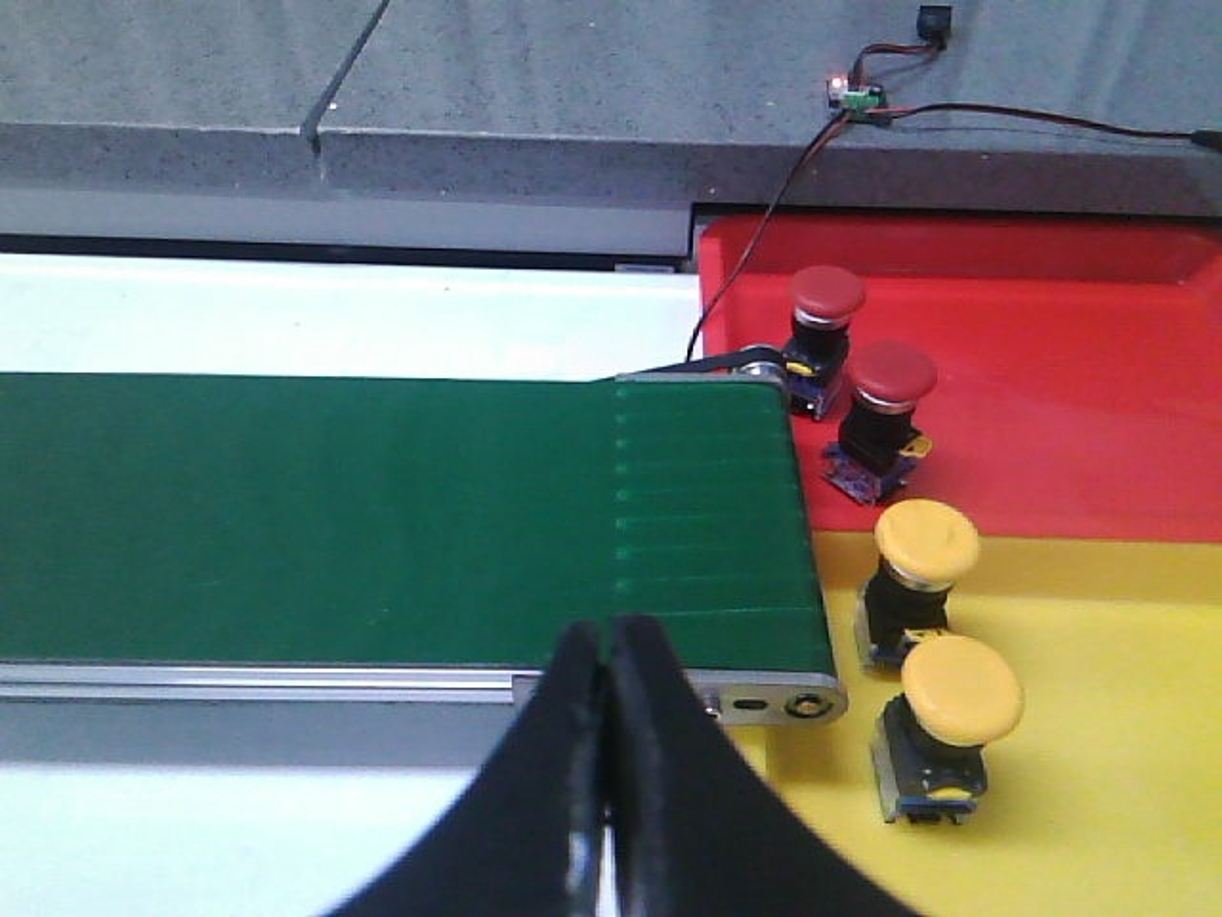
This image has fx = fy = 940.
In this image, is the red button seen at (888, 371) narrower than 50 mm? Yes
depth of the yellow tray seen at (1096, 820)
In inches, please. Around 13.8 in
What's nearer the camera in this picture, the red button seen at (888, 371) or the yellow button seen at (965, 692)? The yellow button
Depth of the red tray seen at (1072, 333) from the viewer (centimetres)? Around 55.4 cm
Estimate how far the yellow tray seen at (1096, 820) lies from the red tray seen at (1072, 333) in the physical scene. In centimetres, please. Around 30.1 cm
